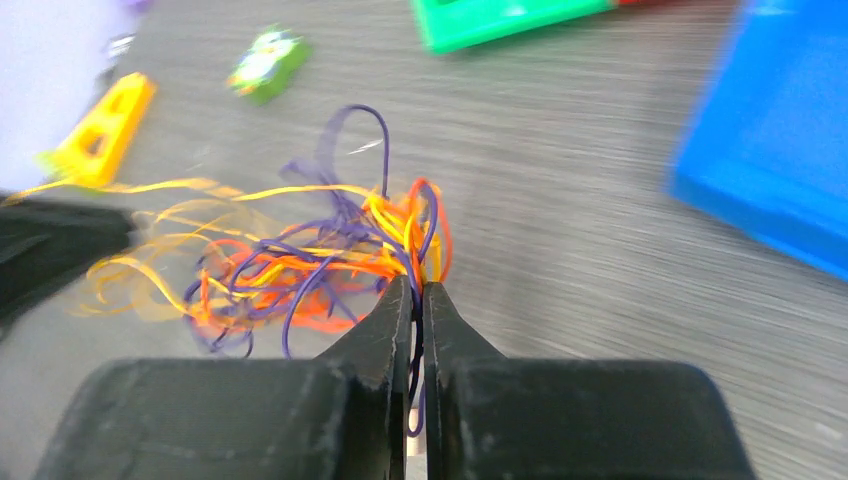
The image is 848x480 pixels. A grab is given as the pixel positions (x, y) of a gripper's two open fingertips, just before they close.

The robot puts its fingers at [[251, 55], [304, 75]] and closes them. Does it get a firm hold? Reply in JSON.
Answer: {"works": true}

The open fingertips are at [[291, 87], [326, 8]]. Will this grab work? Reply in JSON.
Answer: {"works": false, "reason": "slips"}

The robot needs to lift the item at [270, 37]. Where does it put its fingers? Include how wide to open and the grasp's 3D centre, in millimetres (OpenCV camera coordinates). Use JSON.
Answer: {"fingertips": [[260, 111], [297, 32]], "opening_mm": 87, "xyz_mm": [-137, -158, 401]}

